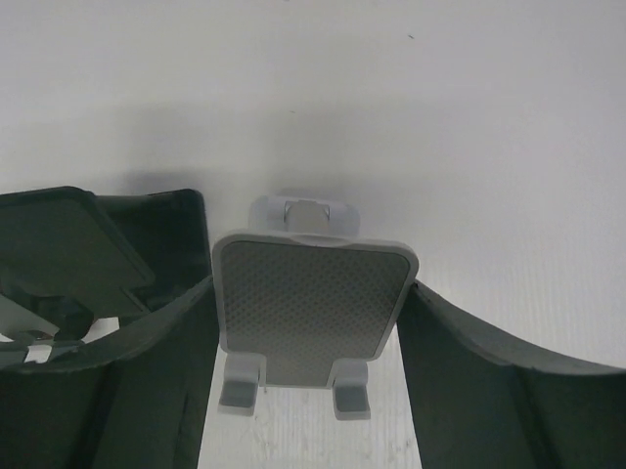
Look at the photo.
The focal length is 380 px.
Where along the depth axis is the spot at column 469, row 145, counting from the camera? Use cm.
approximately 25.5 cm

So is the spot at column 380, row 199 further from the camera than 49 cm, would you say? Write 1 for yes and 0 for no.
0

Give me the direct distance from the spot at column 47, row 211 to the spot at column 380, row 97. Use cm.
approximately 20.7 cm

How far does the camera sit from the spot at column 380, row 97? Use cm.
approximately 26.1 cm

